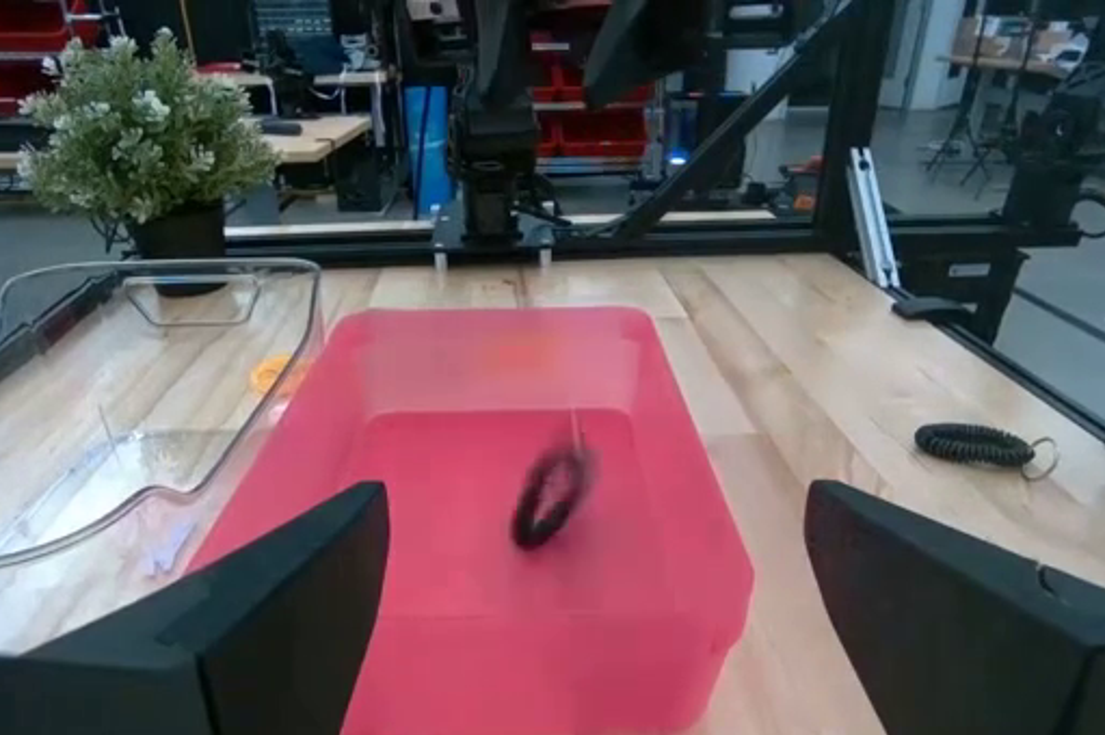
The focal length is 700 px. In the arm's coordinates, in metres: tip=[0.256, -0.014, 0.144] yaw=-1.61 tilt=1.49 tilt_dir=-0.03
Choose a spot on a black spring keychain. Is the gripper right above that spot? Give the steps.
Black spring keychain: at (546, 496)
Where the gripper would land: below the picture
Error right in the picture ≈ -0.011 m
Error up in the picture ≈ 0.226 m
Picture right, in the arm's axes = (cos(yaw), sin(yaw)) = (cos(-1.61), sin(-1.61)) = (-0.039, -0.999)
Picture up, in the arm's axes = (-sin(yaw), cos(yaw)) = (0.999, -0.039)
Move = error right × picture right + error up × picture up = -0.011 × (-0.039, -0.999) + 0.226 × (0.999, -0.039) = (0.226, 0.002) m
Goal = tip + move = (0.256, -0.014) + (0.226, 0.002) = (0.482, -0.012) m
Distance to move = √(0.226² + 0.002²) = 0.226 m
Lined up (within 0.02 m)? 0.226 ≥ 0.02, so no
